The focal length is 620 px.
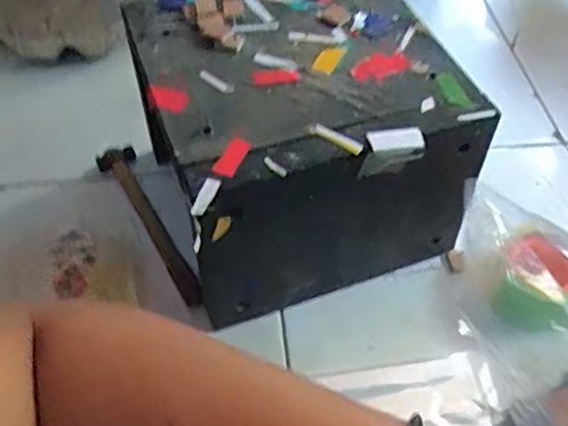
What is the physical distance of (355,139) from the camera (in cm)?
51.4

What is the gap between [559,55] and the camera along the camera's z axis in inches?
36.30

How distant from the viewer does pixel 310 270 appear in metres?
0.61

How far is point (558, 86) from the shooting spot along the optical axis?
870mm

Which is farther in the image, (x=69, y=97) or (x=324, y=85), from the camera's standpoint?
(x=69, y=97)

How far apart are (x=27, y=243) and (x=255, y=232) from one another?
295 millimetres

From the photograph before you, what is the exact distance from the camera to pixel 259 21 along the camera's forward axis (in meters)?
0.62

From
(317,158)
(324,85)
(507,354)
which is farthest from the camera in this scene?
(507,354)

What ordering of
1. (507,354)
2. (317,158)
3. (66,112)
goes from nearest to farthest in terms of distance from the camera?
(317,158) < (507,354) < (66,112)

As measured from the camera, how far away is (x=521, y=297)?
0.63 meters

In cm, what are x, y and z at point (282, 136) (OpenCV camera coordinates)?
(-0.1, -6.4, 51.7)

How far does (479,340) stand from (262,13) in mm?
406

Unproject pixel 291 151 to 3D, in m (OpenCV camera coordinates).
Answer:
(0.007, -0.051, 0.508)

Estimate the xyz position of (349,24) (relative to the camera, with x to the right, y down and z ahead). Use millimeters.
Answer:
(66, -189, 613)

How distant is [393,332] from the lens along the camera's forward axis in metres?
0.65

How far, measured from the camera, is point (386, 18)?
621 mm

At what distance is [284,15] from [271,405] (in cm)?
48.7

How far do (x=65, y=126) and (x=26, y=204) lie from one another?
0.371 feet

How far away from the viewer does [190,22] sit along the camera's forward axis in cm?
60.9

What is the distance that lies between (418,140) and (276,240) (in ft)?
0.50

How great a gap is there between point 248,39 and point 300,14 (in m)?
0.07

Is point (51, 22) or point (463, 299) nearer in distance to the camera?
point (463, 299)

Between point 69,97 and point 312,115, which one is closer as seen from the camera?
point 312,115
